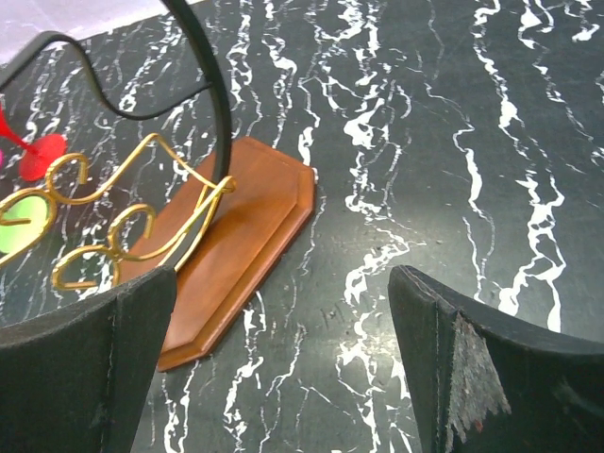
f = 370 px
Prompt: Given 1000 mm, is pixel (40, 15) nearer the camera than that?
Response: yes

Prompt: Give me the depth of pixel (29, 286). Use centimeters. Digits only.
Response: 39.5

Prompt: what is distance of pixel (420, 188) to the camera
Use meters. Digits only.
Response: 0.305

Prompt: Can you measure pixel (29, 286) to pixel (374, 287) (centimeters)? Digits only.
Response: 36.7

